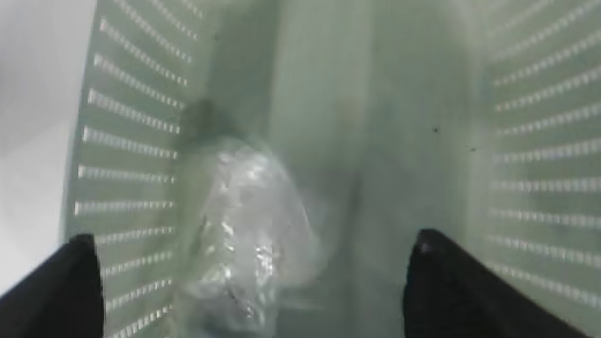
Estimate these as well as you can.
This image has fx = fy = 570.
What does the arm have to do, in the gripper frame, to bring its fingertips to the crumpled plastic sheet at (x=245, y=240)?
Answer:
left: 1 mm / down: 68 mm / forward: 98 mm
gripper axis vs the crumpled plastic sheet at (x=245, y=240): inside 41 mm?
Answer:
no
